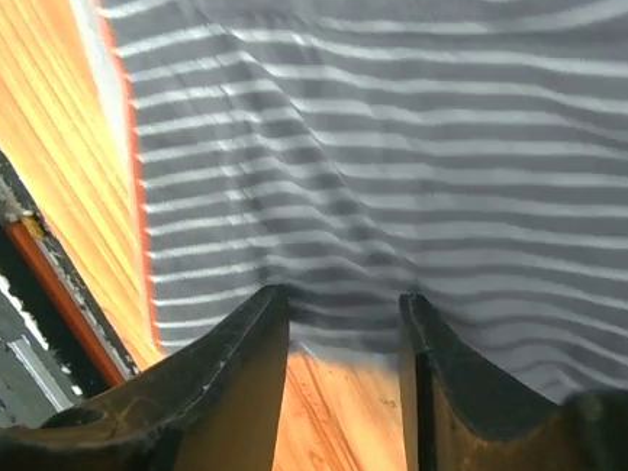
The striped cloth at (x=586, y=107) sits 7.1 cm from the gripper's fingertips.
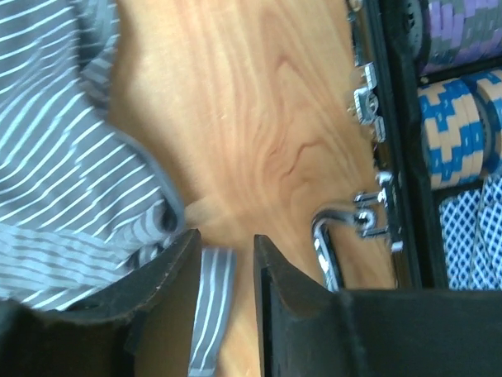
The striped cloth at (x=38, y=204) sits 11.0 cm from the gripper's fingertips.
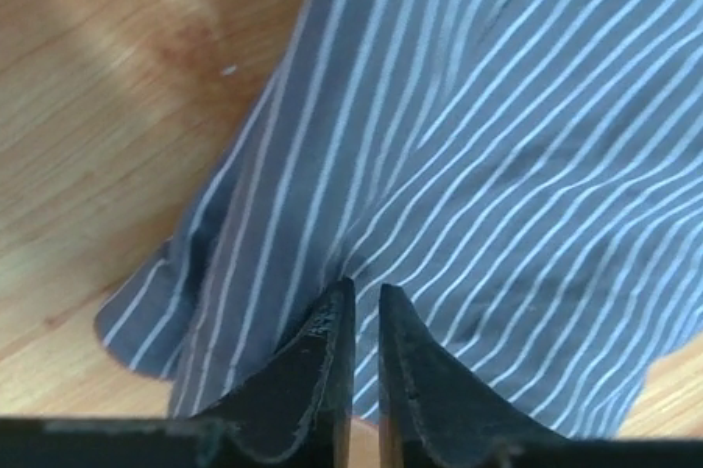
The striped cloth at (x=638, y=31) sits 8.5 cm from the gripper's fingertips.
